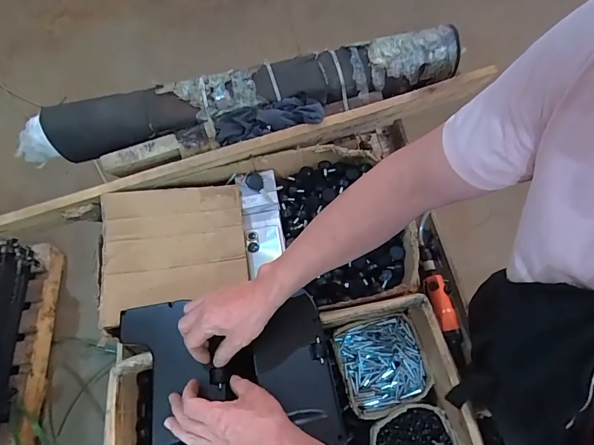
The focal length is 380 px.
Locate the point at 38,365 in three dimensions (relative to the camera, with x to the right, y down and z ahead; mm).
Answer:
(-953, 527, 1405)

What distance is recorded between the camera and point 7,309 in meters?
1.37

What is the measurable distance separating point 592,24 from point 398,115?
608mm

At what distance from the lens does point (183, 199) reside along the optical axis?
2.492ft

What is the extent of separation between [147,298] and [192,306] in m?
0.17

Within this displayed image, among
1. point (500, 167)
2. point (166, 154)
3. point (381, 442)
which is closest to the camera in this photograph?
point (500, 167)

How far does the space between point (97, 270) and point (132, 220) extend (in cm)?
11.2

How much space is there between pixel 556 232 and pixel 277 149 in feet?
1.88

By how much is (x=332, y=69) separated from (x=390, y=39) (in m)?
0.13

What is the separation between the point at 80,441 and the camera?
1342 millimetres

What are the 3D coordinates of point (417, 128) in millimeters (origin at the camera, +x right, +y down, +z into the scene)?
(315, -246, 995)

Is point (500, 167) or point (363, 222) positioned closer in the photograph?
point (500, 167)

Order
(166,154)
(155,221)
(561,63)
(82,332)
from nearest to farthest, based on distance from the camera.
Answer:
(561,63), (155,221), (166,154), (82,332)

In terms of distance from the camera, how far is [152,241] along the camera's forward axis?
73.3 centimetres

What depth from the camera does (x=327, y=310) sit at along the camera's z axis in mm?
640

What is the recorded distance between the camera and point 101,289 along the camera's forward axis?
2.269ft

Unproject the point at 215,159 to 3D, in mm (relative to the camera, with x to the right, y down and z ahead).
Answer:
(-165, -127, 770)

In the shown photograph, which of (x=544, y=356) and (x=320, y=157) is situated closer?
(x=544, y=356)

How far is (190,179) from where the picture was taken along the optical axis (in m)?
0.79

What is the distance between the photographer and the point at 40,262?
59.34 inches

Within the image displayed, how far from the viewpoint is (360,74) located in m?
0.81

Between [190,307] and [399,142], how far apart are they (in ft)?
2.31

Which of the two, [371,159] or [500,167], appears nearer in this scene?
[500,167]
